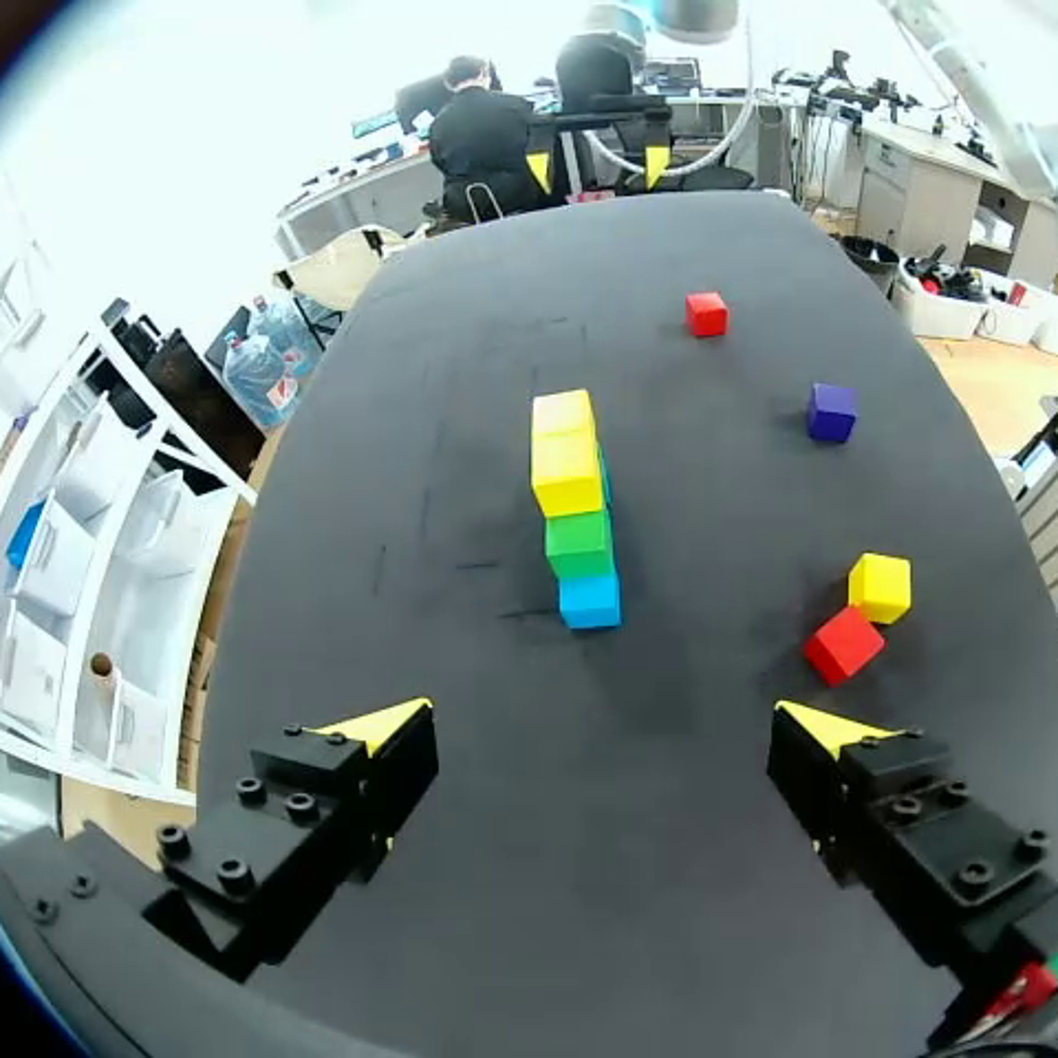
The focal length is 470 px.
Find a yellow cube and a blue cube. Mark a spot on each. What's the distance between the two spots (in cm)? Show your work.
Yellow cube: pixel (567, 486), depth ~ 22.0 cm
Blue cube: pixel (591, 596), depth ~ 24.7 cm
Difference in the image plane ~ 5.7 cm
Depth difference = 24.7 - 22.0 = 2.7 cm
Total distance = sqrt(difference in the image plane**2 + depth difference**2) = sqrt(5.7**2 + 2.7**2) = 6.3 cm
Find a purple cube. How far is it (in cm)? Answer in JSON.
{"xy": [832, 417], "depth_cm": 29.3}
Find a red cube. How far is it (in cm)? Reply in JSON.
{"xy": [847, 640], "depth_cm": 21.4}
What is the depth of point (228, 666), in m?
0.288
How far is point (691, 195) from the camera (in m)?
0.590
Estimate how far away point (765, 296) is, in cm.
41.6
